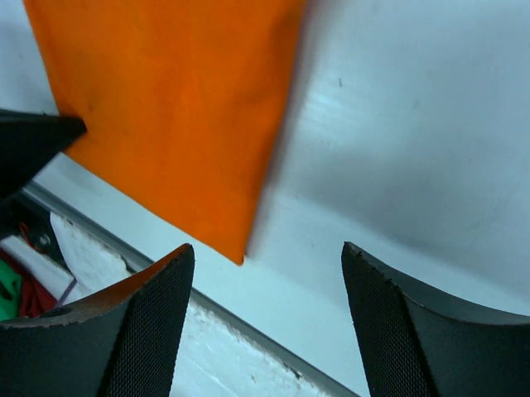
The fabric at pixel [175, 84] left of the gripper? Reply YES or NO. YES
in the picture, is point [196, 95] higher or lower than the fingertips higher
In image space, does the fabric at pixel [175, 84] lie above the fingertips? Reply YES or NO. YES
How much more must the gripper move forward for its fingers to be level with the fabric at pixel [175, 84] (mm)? 95 mm
